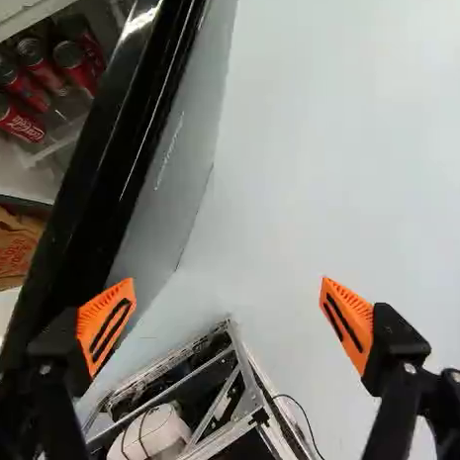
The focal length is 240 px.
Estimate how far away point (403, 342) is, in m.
0.115
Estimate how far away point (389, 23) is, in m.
1.032
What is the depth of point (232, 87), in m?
0.970
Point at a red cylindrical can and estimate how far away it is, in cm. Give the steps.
Position in the image: (69, 56)
Edge pixels: (68, 77), (86, 61)
Size in the image = √((86 - 68)² + (77 - 61)²) = 24 px
Physical size ≈ 4.4 cm
Depth = focal length × physical size / size in the image = 240 × 4.4 / 24 = 44.0 cm
